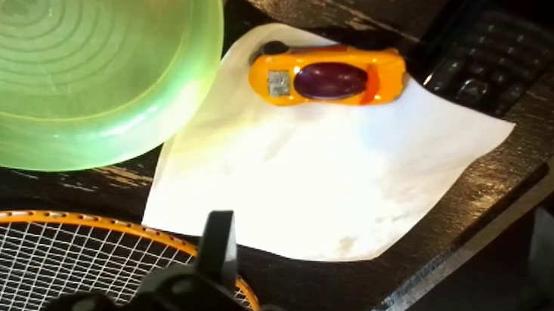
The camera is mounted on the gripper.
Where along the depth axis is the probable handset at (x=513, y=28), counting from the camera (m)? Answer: about 0.242 meters
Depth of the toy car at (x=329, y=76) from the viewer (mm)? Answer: about 262 millimeters
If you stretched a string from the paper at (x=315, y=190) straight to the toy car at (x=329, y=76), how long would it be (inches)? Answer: about 3.4 inches
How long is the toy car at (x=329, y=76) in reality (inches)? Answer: about 2.9 inches
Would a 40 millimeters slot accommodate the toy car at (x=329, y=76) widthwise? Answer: yes
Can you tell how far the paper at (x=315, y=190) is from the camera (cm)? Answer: about 32.6 centimeters
